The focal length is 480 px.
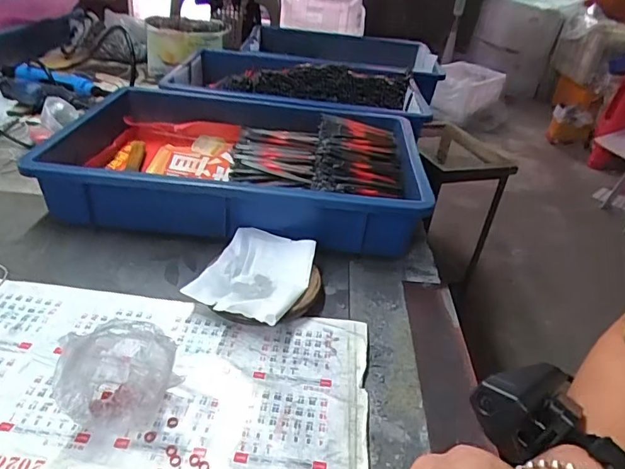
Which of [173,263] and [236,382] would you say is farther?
[173,263]

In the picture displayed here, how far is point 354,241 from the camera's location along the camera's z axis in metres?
0.517

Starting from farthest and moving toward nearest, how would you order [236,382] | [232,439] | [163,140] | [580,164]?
[580,164]
[163,140]
[236,382]
[232,439]

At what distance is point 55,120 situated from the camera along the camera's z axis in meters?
0.708

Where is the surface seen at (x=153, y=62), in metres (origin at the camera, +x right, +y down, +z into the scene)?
(-0.361, -0.389, 1.100)

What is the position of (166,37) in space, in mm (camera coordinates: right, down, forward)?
(-319, -429, 1057)

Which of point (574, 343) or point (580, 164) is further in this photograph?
point (580, 164)

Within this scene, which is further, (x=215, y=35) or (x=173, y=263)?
(x=215, y=35)

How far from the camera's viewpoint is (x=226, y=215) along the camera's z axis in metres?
0.519

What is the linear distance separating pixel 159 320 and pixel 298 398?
0.484ft

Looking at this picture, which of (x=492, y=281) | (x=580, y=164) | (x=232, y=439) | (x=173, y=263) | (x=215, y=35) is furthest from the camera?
(x=580, y=164)

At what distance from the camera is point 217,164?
709mm

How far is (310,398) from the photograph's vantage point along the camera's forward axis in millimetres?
373

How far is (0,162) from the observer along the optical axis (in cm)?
65.8

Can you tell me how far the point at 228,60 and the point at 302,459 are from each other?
901 mm

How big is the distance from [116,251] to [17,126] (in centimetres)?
41.0

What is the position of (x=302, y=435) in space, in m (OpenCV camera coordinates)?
(-0.007, 0.143, 0.345)

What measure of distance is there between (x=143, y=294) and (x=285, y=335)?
0.142m

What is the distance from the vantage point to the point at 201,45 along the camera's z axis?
1.070 metres

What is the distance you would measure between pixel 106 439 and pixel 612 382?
1.093 ft

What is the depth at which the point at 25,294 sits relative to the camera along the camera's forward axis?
1.449ft

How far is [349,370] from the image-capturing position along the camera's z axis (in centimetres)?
39.7

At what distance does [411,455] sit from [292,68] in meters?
0.791
